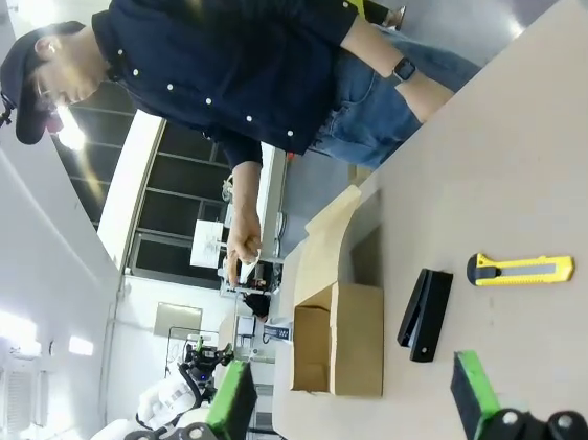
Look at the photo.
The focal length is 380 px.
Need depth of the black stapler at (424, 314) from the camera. 461 mm
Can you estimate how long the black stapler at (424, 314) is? 120 mm
